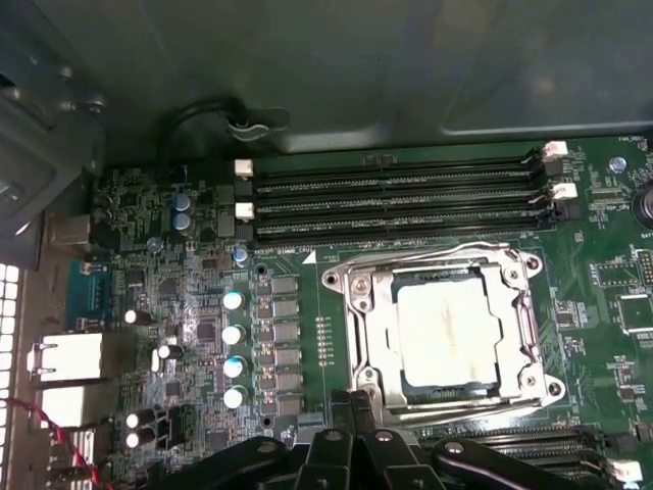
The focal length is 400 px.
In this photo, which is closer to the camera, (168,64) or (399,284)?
(168,64)

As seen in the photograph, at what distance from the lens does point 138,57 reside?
13.1 cm

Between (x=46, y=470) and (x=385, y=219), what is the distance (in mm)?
171

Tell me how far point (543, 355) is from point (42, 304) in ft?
0.697

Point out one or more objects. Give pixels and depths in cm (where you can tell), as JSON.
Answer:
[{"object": "cpu cover", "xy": [519, 307], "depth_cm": 17.8}, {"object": "wire locking lever", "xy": [429, 256]}]

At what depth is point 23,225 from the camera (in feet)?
0.464

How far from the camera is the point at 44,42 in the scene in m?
0.119

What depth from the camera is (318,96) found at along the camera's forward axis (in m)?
0.163

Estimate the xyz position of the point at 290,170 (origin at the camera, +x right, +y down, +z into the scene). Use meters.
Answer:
(-0.018, -0.038, 0.194)

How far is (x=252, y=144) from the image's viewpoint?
19.1 centimetres

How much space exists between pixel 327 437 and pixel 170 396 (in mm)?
98

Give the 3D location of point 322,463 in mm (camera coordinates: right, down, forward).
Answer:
(-1, 49, 92)

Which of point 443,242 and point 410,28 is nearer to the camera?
point 410,28

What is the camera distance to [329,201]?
19.3 cm

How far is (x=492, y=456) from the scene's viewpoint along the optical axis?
100mm

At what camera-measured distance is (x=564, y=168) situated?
19.9 centimetres

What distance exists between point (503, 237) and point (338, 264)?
3.13 inches

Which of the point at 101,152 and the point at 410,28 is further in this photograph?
the point at 101,152
